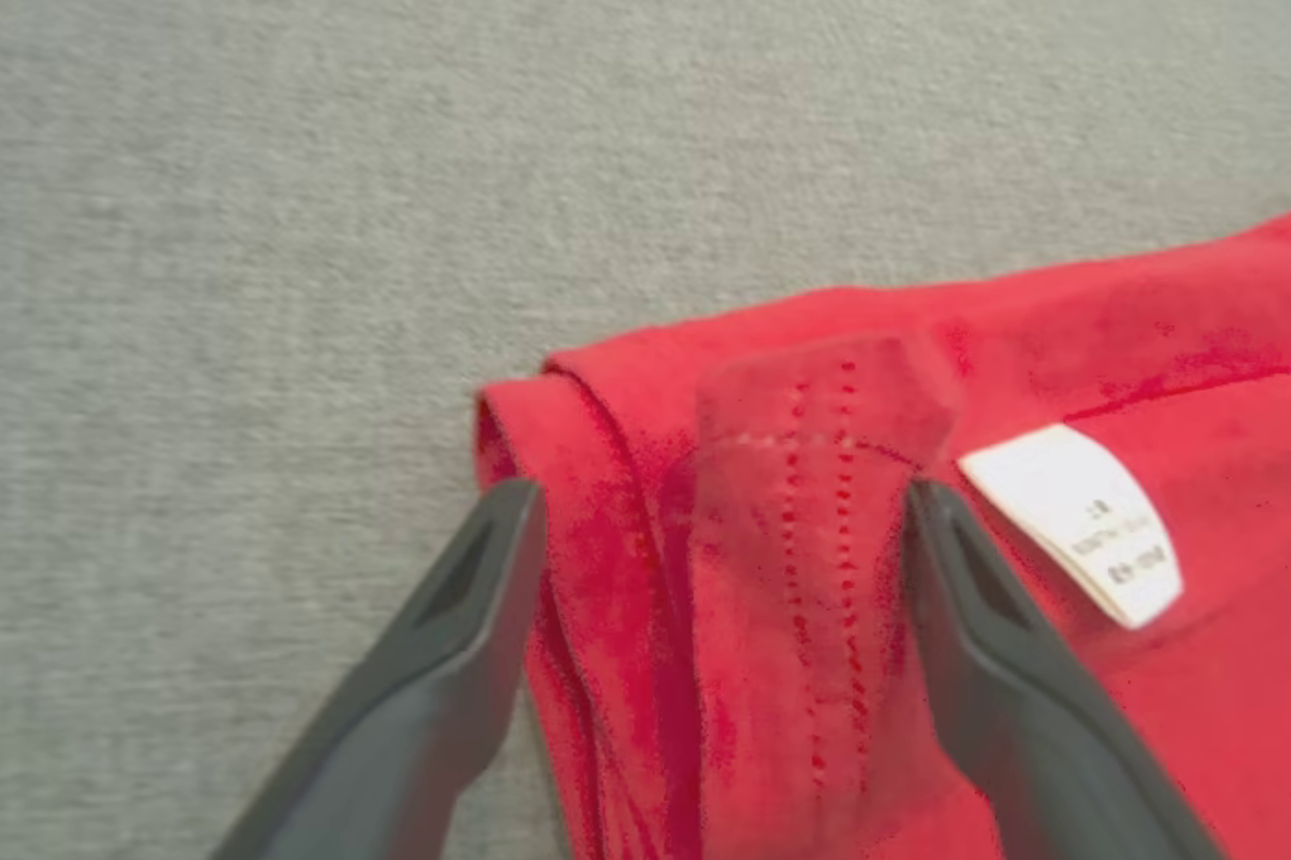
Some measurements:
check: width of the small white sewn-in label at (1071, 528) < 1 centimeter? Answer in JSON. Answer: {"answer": false}
